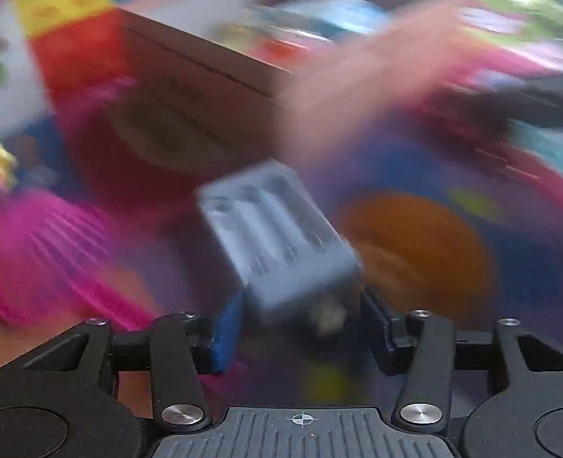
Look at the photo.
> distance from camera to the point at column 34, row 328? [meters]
Somewhere near 0.167 m.
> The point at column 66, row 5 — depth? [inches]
Roughly 12.8 in from the viewpoint.
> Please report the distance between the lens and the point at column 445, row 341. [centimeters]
8.6 cm, roughly.
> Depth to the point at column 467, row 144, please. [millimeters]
Its depth is about 231 mm.
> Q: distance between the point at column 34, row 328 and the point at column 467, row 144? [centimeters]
Estimated: 26.6 cm.
